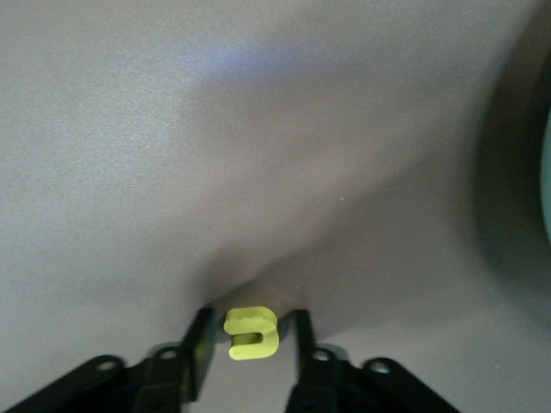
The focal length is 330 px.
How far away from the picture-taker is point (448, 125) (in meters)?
0.128

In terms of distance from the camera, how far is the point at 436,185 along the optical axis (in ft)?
0.445

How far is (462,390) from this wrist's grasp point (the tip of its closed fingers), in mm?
111

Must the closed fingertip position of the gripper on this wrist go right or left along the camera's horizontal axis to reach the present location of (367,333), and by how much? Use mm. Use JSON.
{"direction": "right", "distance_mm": 54}

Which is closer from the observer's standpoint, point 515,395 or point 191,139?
point 191,139

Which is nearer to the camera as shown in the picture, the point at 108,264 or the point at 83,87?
the point at 83,87

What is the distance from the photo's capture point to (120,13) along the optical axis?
0.385ft

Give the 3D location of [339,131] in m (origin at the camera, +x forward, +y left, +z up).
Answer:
(0.130, -0.024, 0.030)

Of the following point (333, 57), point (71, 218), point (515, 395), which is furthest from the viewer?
point (515, 395)

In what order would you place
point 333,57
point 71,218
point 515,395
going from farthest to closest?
1. point 515,395
2. point 71,218
3. point 333,57

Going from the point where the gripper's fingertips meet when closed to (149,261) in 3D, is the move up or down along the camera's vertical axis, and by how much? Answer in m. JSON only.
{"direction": "up", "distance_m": 0.036}

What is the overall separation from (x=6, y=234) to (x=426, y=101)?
0.602 feet

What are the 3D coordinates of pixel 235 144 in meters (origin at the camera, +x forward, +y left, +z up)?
(0.132, 0.017, 0.025)

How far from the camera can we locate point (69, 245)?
14.6 cm

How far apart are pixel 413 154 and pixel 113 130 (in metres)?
0.119

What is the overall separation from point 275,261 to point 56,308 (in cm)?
10.6

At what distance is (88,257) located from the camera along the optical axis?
147 mm

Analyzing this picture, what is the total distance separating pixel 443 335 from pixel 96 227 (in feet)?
0.549

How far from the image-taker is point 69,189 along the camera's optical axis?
0.138m

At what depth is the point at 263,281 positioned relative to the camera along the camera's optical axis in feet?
0.494

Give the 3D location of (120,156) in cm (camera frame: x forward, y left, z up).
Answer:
(13.3, 6.3, 2.1)

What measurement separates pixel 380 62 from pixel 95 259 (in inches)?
5.65

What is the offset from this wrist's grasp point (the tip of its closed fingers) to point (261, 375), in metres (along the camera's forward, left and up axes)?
(0.004, -0.003, -0.025)

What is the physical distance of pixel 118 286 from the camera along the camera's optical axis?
0.498 feet

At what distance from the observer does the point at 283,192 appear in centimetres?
13.8

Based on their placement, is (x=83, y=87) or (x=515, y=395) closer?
(x=83, y=87)

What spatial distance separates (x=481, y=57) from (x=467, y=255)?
81 mm
